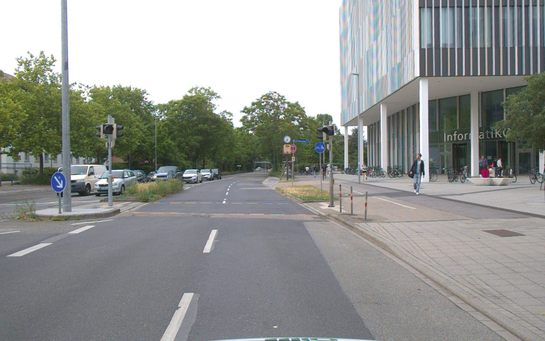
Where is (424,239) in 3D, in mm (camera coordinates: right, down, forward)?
(2983, 1387, 9259)

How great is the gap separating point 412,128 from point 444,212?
1661 inches

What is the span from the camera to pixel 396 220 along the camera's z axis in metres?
12.5

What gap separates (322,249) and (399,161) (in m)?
52.4

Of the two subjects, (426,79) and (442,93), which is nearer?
(426,79)

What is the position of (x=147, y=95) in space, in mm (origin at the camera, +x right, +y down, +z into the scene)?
(-21834, -11649, 77376)

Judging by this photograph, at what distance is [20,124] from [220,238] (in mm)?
32402

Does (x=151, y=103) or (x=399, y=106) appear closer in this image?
(x=399, y=106)

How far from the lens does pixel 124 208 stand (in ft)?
58.7

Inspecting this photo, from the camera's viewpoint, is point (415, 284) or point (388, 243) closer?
point (415, 284)

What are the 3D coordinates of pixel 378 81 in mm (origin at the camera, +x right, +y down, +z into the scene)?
(11130, -9019, 50101)

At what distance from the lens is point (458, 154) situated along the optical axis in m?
47.8

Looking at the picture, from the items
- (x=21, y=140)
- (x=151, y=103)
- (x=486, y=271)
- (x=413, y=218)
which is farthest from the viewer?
(x=151, y=103)

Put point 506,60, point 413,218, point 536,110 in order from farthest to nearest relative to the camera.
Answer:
point 506,60, point 536,110, point 413,218

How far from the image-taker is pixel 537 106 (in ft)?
69.6

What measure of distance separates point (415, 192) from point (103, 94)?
47609mm

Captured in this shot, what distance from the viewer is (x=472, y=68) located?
36761 millimetres

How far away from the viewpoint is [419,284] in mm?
6186

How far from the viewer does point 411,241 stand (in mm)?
9204

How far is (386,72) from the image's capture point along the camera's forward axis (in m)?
46.9

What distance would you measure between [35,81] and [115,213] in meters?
37.0

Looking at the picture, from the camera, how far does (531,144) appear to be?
22.9 meters

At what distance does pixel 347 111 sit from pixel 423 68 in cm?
3606
